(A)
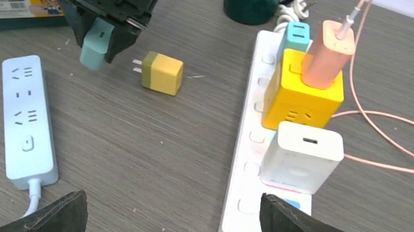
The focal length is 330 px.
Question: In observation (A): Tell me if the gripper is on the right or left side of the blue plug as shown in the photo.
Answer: Left

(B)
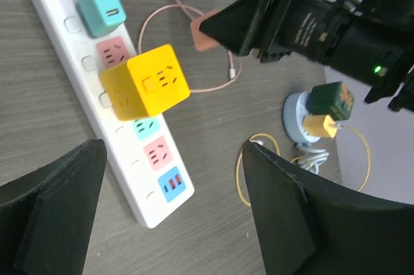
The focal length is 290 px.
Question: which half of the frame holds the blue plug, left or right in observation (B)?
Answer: Left

